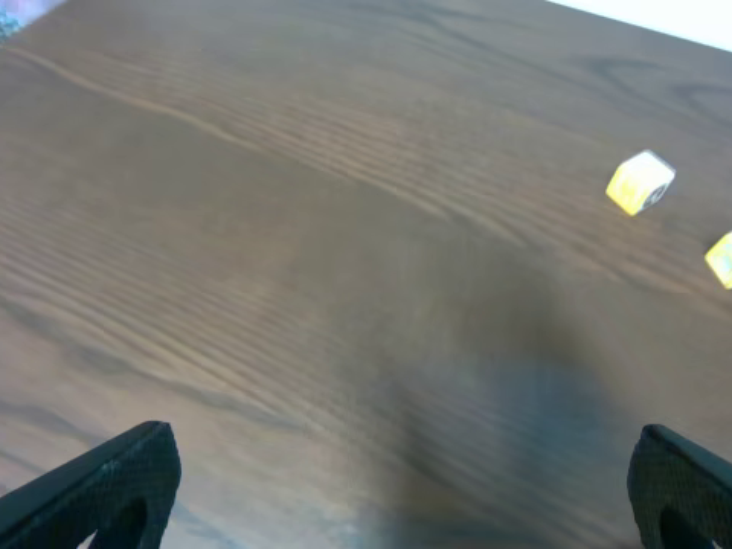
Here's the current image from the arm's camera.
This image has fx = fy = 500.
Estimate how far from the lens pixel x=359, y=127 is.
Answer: about 0.418 metres
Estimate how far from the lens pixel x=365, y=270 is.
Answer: about 0.340 metres
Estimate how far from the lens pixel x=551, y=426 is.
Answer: about 0.281 metres
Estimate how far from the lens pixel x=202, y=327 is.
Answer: about 0.317 metres
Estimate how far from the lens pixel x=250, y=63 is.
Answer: about 0.465 metres
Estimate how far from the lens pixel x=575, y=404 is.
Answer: about 0.288 metres
